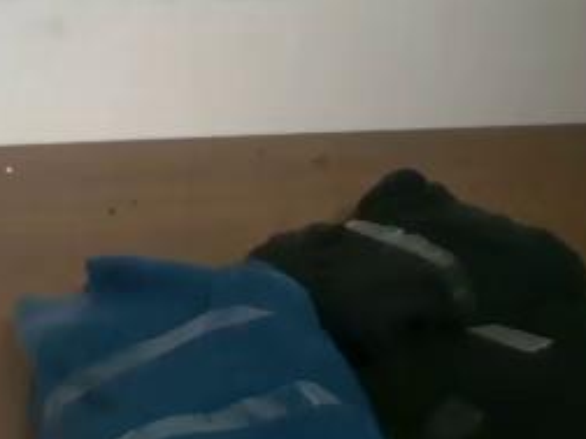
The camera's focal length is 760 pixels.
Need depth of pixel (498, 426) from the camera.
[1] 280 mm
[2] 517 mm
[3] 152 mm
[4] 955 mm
1
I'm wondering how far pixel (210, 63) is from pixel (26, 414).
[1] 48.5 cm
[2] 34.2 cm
2
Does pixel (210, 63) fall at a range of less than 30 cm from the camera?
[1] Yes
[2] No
2
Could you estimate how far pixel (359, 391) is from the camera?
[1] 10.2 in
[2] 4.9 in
1
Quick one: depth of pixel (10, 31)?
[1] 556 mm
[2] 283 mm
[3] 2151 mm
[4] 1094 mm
1
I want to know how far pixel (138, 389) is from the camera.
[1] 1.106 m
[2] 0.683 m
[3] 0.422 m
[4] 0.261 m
4
